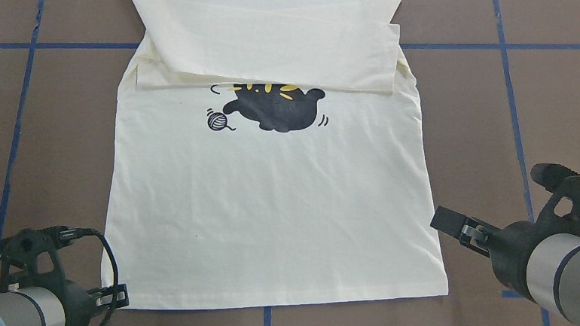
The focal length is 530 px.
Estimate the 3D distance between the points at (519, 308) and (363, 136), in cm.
33.2
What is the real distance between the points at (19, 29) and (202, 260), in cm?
50.6
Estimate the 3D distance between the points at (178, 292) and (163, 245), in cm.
7.1
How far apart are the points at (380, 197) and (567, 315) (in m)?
0.367
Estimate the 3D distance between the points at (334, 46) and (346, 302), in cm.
40.8
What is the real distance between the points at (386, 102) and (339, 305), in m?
0.323
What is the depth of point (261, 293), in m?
0.755
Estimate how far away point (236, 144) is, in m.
0.833
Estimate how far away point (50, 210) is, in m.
0.794
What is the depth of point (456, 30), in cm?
91.2
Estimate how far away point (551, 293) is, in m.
0.461
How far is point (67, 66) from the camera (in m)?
0.886
